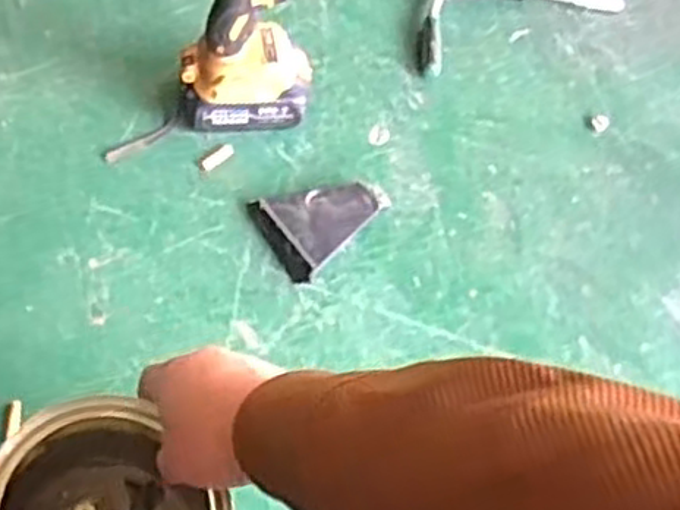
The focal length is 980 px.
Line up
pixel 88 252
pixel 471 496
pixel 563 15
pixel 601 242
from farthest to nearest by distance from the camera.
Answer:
pixel 563 15, pixel 601 242, pixel 88 252, pixel 471 496

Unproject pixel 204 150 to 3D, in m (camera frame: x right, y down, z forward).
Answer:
(-0.128, -0.099, 0.921)

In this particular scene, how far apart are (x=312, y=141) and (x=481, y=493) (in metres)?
0.605

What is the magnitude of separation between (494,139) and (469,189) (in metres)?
0.067

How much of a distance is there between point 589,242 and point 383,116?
22.8 centimetres

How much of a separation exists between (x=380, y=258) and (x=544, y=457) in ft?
1.803

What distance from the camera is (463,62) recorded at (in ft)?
3.390

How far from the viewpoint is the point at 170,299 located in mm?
849

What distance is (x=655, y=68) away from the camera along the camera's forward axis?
107.7cm

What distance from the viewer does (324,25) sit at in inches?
40.13

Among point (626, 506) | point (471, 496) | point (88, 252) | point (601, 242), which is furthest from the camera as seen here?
point (601, 242)

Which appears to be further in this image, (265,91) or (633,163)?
(633,163)

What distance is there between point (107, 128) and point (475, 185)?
35.6cm

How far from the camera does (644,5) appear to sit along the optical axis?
1.111 m

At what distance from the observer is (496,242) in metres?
0.939

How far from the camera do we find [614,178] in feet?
3.240

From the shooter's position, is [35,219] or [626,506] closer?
[626,506]

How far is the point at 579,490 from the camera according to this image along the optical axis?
35.2 centimetres

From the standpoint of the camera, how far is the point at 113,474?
2.527ft

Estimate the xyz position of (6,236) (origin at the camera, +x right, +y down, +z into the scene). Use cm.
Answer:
(-29.7, -1.6, 85.2)

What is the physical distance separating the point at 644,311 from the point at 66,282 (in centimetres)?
52.0

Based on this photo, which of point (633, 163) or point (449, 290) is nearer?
point (449, 290)

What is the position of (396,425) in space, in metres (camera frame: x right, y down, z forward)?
(0.023, 0.071, 0.415)
